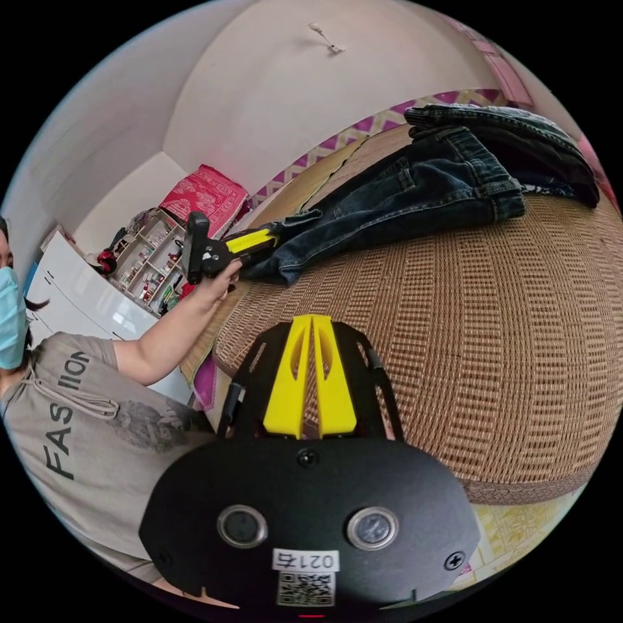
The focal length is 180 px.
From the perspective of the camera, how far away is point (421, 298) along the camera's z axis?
0.790ft

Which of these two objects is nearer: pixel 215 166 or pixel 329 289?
pixel 329 289

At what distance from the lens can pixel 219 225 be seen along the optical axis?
8.719 feet

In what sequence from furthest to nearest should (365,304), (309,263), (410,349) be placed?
1. (309,263)
2. (365,304)
3. (410,349)

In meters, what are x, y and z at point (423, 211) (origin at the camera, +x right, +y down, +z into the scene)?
(0.177, -0.176, 0.242)

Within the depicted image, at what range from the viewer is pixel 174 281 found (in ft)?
9.19

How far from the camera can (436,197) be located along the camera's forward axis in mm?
227

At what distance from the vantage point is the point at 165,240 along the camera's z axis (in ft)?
8.09

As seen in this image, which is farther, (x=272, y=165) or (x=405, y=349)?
(x=272, y=165)

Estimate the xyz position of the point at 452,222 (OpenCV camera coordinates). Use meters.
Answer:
(0.229, -0.162, 0.231)

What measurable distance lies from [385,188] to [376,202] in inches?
1.63

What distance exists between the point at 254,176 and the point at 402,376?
11.483ft

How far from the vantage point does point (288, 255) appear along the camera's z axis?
444 millimetres

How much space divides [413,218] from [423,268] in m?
0.09

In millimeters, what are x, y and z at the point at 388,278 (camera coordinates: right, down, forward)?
(125, -71, 298)

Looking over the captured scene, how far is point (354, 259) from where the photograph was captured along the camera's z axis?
1.241 ft

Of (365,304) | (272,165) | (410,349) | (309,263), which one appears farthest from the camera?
(272,165)

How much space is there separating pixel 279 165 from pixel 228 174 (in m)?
1.18

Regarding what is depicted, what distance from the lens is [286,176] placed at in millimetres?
2268

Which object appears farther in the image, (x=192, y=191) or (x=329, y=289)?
(x=192, y=191)

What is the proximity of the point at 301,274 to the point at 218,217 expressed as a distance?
3.14 metres

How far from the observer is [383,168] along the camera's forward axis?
15.58 inches

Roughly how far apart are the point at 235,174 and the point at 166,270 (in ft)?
6.86
